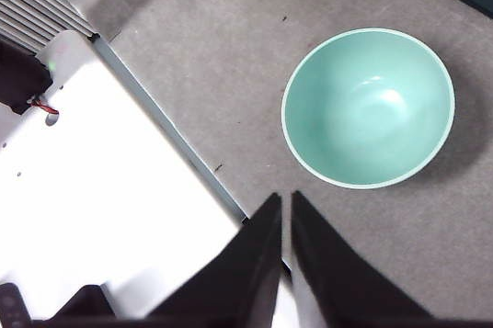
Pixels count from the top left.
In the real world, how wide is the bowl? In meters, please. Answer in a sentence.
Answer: The real-world width of the bowl is close to 0.126 metres.
